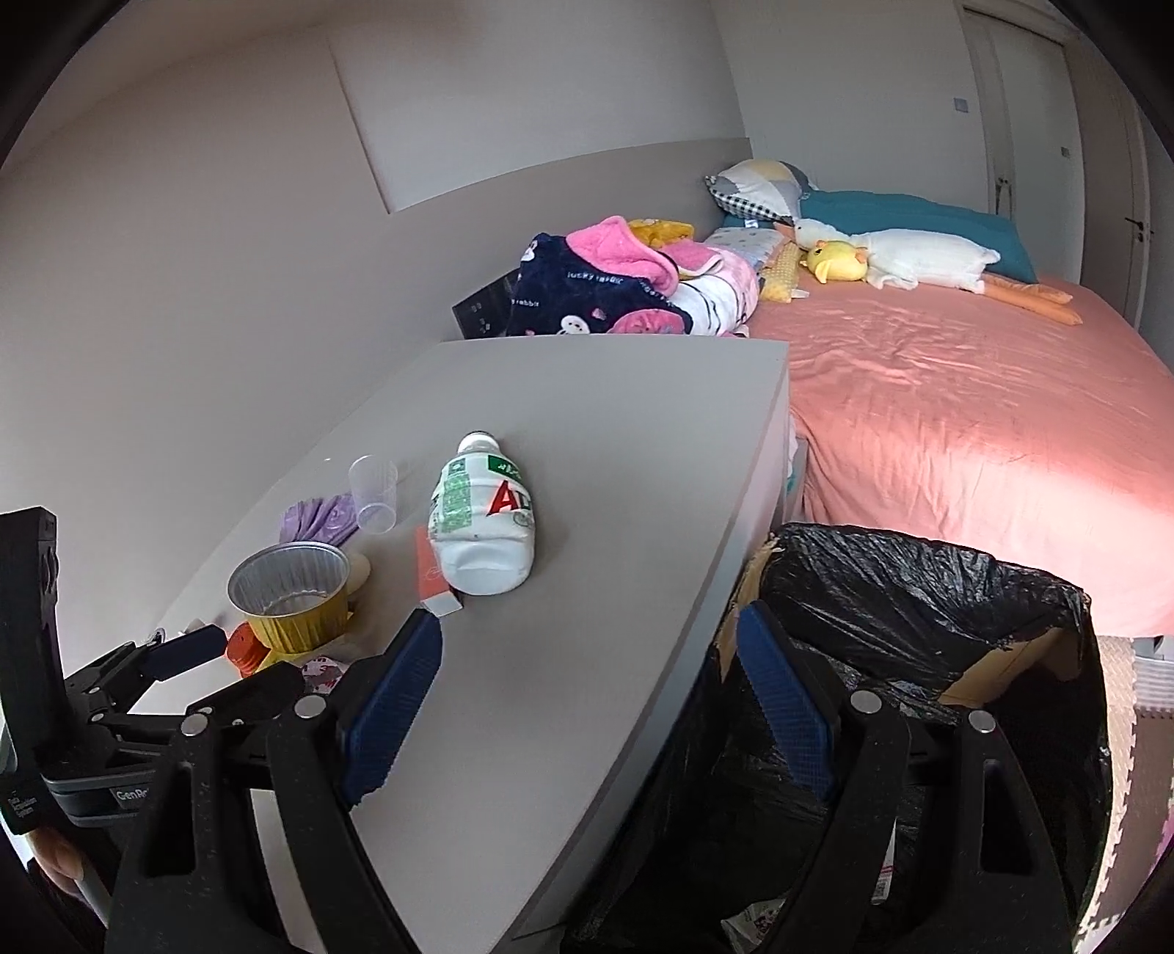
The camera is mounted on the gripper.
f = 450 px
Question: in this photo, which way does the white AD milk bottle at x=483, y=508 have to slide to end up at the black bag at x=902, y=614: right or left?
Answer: right

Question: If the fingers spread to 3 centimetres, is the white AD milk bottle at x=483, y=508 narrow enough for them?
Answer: No.

